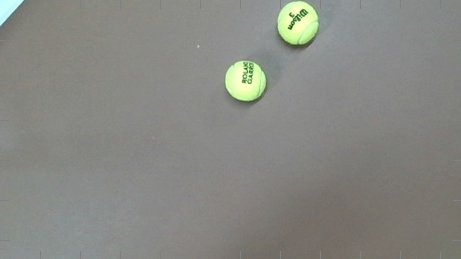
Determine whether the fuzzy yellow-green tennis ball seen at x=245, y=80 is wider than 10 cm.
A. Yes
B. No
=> B
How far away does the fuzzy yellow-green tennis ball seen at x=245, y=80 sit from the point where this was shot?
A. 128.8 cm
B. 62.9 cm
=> B
